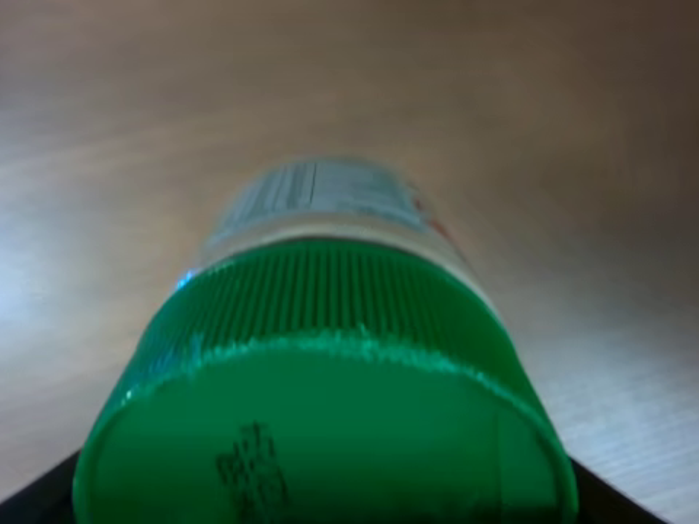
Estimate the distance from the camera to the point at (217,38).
11.5 in.
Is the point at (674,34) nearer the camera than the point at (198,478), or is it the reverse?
The point at (198,478).
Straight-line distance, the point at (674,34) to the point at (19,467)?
21.2 in.
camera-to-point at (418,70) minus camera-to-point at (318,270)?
9.9 in.
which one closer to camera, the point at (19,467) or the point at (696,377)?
The point at (19,467).
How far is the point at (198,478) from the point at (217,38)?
11.6 in.
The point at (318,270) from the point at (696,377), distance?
16.5 in.
